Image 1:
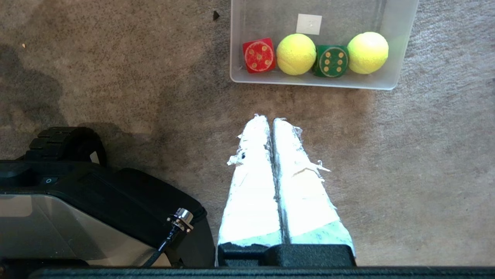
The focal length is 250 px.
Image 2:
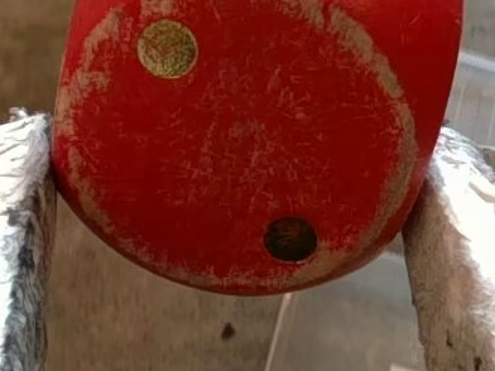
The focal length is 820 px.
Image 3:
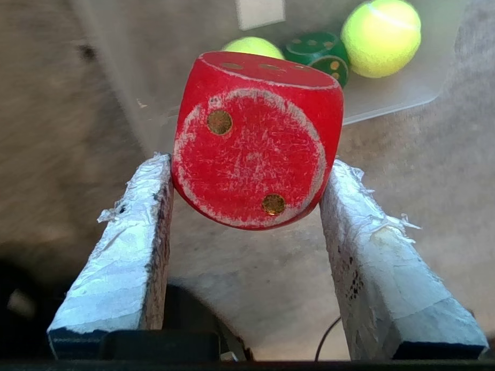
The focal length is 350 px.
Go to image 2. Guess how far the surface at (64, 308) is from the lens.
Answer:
0.696 metres
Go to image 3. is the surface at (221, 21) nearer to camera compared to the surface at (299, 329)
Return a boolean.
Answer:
true
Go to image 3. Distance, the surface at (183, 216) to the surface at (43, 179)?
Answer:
0.176 metres
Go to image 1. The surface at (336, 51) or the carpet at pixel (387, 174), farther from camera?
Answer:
the carpet at pixel (387, 174)
